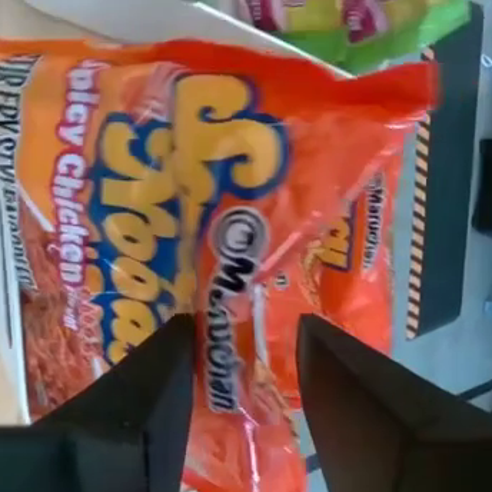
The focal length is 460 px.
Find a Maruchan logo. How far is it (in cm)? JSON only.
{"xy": [240, 226], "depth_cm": 9.9}
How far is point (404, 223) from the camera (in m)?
1.979
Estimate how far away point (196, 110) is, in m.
0.102
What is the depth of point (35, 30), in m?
0.223
